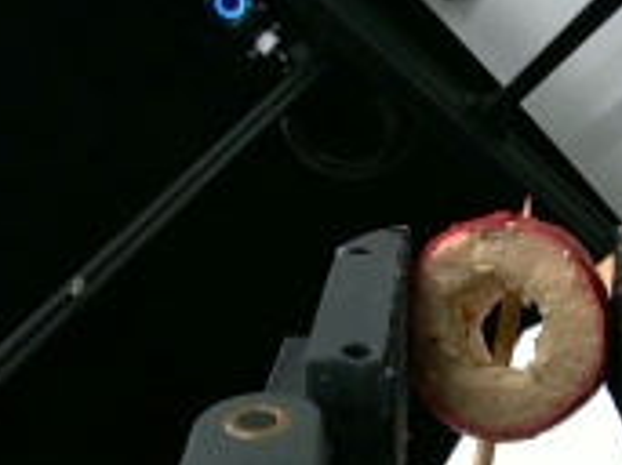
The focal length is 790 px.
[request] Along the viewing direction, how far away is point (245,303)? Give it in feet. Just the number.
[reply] 4.3
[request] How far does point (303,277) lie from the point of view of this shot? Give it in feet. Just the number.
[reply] 4.5
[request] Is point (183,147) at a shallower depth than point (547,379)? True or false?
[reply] false
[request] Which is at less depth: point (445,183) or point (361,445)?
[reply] point (361,445)
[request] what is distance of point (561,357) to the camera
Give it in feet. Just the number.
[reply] 0.3
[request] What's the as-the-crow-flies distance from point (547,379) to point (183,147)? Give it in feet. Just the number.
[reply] 4.3
